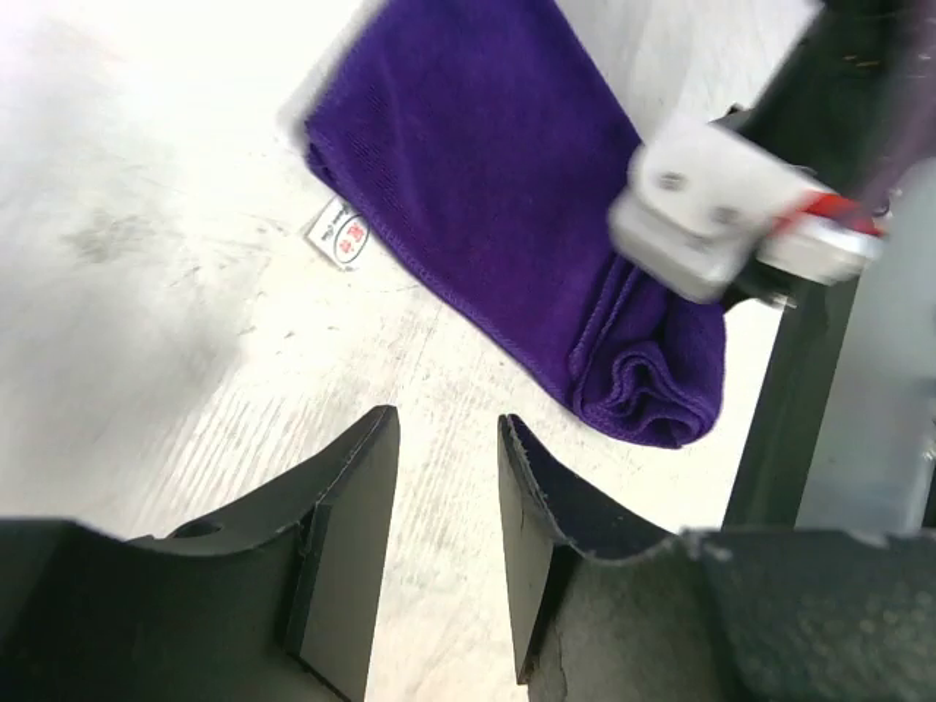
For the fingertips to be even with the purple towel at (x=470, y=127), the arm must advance one hundred fifty-eight millimetres.
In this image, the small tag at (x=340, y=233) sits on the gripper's left.
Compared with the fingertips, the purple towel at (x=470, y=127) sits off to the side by five millimetres right.
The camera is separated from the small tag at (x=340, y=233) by two hundred twenty-three millimetres.
